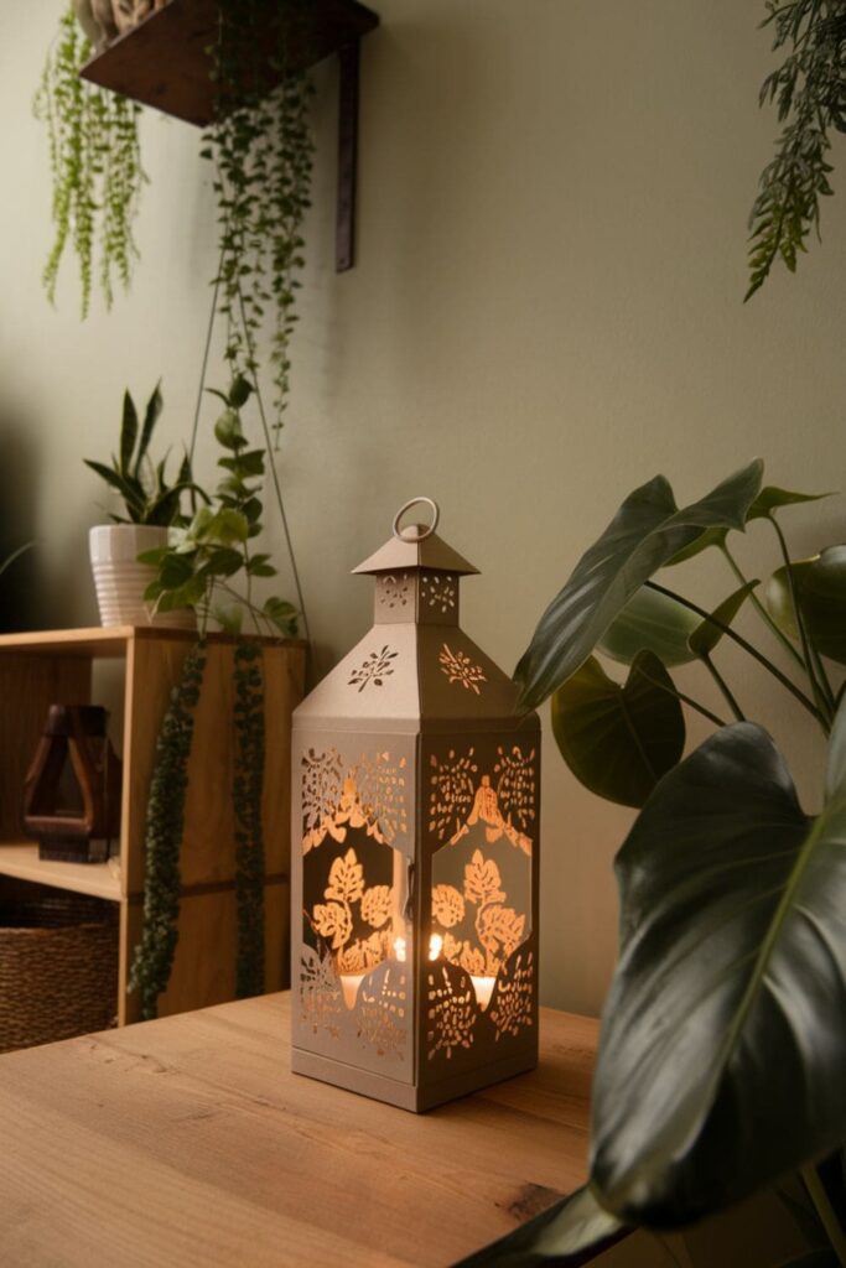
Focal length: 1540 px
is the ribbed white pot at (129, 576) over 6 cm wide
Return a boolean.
True
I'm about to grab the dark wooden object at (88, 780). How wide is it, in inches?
Close to 4.1 in.
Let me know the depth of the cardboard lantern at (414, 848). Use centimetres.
109.6 cm or so.
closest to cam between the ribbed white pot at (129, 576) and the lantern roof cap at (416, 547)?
Going with the lantern roof cap.
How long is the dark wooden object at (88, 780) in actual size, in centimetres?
It's about 17.4 cm long.
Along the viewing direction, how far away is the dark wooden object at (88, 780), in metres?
I'd say 1.692 m.
